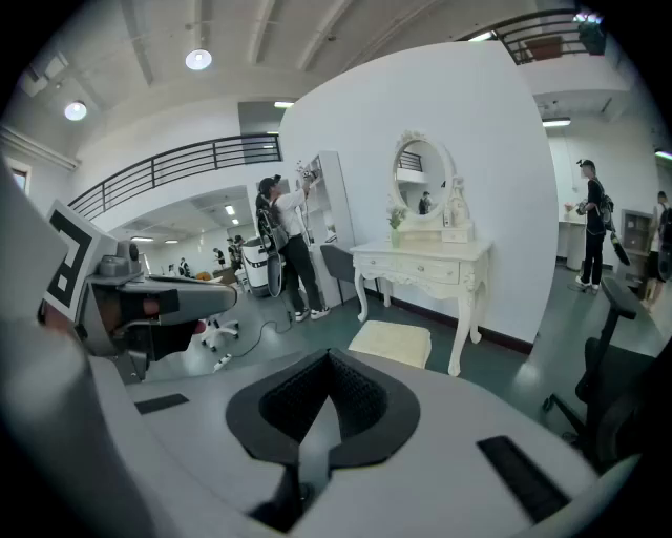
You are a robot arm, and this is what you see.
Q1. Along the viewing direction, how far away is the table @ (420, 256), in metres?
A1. 0.811 metres

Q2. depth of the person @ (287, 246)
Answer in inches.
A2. 57.7 inches

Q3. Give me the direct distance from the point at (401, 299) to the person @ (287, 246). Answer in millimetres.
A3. 1261 millimetres

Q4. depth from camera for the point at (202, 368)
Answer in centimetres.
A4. 116.1 centimetres

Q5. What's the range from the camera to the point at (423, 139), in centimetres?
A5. 84.0 centimetres

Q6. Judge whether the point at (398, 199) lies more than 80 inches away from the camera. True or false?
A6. false

